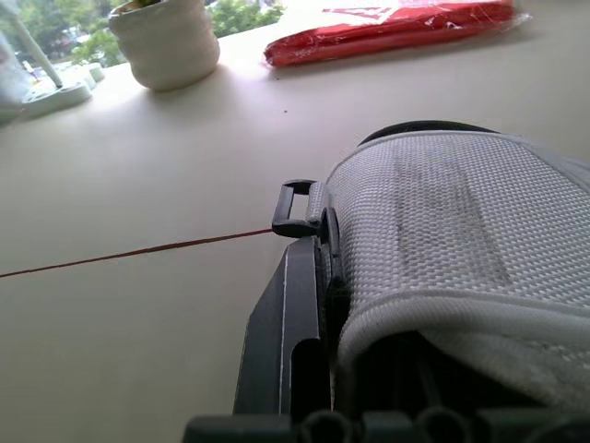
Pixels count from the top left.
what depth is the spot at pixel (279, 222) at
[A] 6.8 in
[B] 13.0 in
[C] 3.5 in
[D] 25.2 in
C
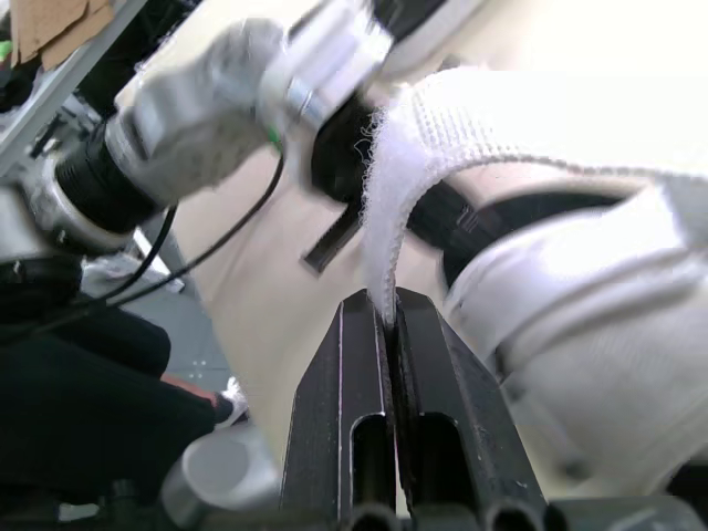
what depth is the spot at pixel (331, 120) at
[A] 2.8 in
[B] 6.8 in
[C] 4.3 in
B
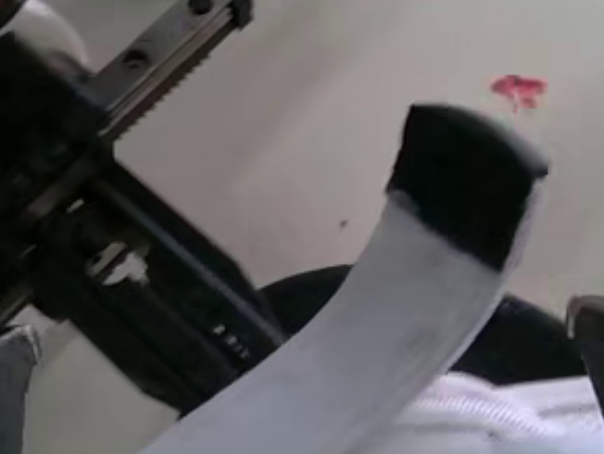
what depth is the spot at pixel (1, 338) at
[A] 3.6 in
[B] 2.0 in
A
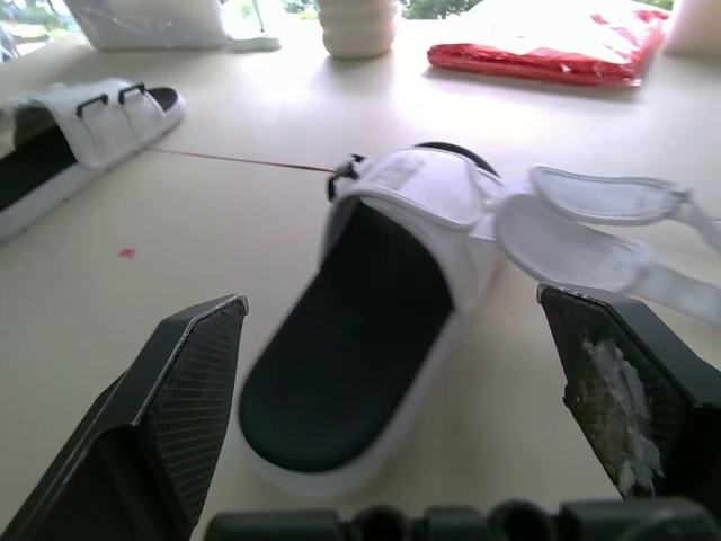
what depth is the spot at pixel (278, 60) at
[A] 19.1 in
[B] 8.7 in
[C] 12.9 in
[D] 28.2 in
A
